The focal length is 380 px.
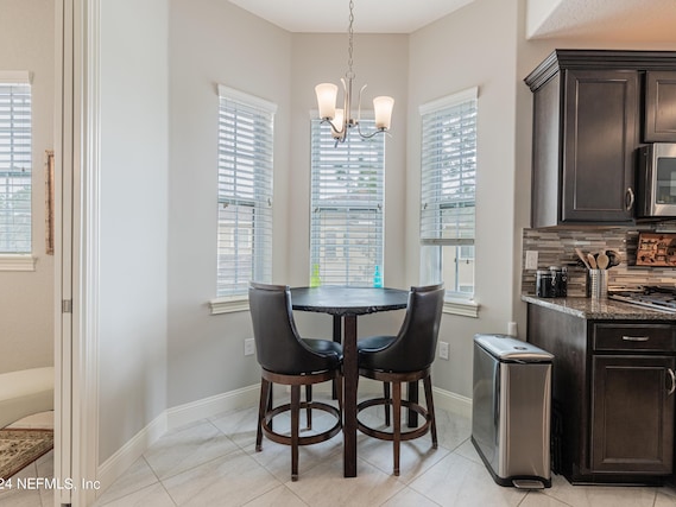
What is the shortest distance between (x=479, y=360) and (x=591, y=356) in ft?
1.93

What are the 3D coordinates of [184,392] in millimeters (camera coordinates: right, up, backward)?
(-1045, -950, -2619)

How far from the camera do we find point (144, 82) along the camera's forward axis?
2263 millimetres

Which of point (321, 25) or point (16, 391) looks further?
point (321, 25)

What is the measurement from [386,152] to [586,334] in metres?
1.93

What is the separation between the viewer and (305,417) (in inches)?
108

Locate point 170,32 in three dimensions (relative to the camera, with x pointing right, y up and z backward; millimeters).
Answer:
(-1090, 1443, -2503)

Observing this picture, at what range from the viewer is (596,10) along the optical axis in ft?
6.79

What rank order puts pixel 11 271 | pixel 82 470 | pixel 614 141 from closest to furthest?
pixel 82 470, pixel 614 141, pixel 11 271

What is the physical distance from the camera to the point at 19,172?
258 centimetres

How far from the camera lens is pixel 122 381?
211 cm

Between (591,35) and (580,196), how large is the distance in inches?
41.9

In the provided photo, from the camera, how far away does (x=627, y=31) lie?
7.45 ft

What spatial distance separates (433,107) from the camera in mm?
2895

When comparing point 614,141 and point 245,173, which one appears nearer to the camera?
point 614,141

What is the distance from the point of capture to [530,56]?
2.43 meters

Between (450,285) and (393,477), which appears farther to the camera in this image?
(450,285)

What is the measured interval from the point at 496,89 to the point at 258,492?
2.82 m

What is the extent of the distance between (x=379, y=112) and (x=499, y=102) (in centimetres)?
95

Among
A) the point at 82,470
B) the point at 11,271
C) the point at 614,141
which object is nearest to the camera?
the point at 82,470

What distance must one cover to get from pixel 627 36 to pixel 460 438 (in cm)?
276

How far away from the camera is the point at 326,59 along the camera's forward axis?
3.08m

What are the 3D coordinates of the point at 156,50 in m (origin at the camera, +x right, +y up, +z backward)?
(-1.12, 1.26, -2.38)
